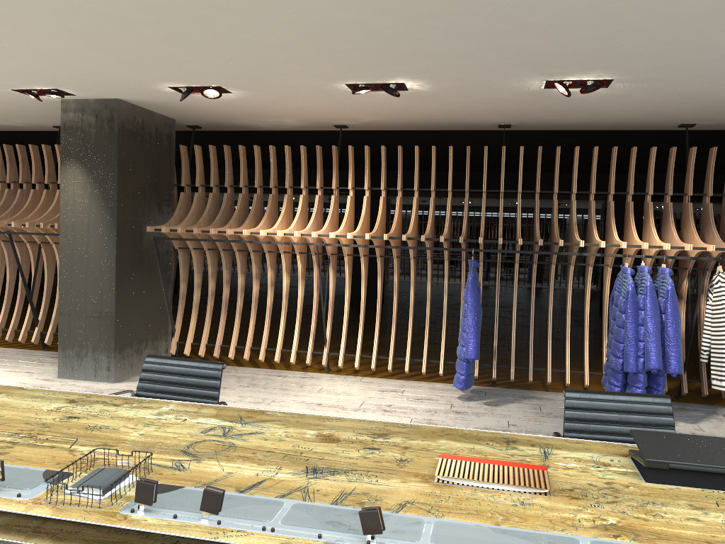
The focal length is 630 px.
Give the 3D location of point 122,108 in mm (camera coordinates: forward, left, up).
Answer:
(6138, 2343, 1497)

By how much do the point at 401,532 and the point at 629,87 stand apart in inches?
173

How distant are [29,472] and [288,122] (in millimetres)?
5583

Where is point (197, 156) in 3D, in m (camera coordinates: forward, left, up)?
(7.28, 1.92, 1.22)

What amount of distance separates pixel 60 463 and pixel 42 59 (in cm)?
367

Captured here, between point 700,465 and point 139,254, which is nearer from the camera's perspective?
point 700,465

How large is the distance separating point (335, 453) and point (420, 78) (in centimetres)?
343

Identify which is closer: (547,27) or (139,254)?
(547,27)

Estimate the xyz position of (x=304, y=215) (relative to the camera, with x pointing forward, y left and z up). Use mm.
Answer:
(7142, 656, 518)

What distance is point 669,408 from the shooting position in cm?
284

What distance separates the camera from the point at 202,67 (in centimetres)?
480

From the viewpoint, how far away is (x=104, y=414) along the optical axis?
2670 mm

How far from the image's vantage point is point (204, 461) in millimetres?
2164

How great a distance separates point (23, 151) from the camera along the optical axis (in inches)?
307

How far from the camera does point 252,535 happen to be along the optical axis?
1.65 m

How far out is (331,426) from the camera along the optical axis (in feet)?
8.52

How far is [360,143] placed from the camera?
9.44 metres

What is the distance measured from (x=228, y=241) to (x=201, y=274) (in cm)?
110

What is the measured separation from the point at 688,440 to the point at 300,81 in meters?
3.94

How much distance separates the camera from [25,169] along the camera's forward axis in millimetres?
7867

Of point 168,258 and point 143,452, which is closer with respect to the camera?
point 143,452

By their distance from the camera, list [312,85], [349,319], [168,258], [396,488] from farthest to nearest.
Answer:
1. [349,319]
2. [168,258]
3. [312,85]
4. [396,488]

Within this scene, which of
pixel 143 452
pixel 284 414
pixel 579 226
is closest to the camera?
pixel 143 452
